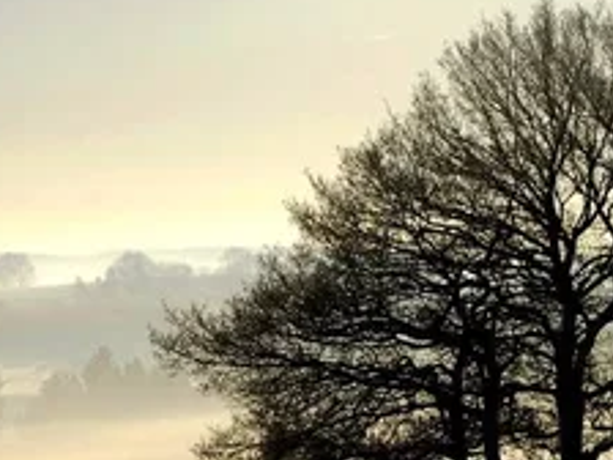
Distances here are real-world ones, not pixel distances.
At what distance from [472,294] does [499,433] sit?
3.10m

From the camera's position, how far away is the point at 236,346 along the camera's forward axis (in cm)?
3473

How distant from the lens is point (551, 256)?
114ft

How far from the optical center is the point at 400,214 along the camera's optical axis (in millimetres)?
34677

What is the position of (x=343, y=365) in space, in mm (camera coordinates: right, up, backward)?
(791, -2912, -34793)

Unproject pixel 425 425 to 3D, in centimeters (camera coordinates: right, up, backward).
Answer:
(257, -423, -3506)

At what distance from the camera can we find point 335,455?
114ft

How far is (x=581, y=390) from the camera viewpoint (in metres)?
35.4

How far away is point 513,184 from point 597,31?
3.81 m

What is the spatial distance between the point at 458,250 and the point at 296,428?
516 cm

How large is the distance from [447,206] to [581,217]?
9.67 feet

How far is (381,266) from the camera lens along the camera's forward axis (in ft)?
113

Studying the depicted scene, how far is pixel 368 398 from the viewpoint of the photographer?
1373 inches

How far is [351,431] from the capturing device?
34.8 metres

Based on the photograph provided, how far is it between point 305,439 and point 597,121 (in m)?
9.15

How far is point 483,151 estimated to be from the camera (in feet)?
114

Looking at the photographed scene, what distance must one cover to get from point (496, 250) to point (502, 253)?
0.13 metres

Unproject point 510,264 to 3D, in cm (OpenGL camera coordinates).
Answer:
(433, -73, -3470)
